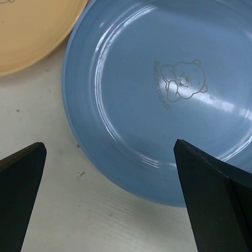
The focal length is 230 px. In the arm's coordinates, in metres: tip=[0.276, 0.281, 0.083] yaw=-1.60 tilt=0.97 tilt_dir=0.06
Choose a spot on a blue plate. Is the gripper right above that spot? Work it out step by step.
Blue plate: pixel (185, 75)
Going straight down, the gripper lands at: (118, 143)
Offset right in the image ≈ 0.059 m
Offset up in the image ≈ 0.060 m
Image right, in the arm's axes = (cos(yaw), sin(yaw)) = (cos(-1.60), sin(-1.60)) = (-0.029, -1.000)
Image up, in the arm's axes = (-sin(yaw), cos(yaw)) = (1.000, -0.029)
Move = offset right * image right + offset up * image up = 0.059 * (-0.029, -1.000) + 0.060 * (1.000, -0.029) = (0.058, -0.061) m
Goal = tip + move = (0.276, 0.281) + (0.058, -0.061) = (0.334, 0.220) m
Distance to move = sqrt(0.058^2 + (-0.061)^2) = 0.084 m
Lined up (within 0.02 m)? 0.084 >= 0.02, so no
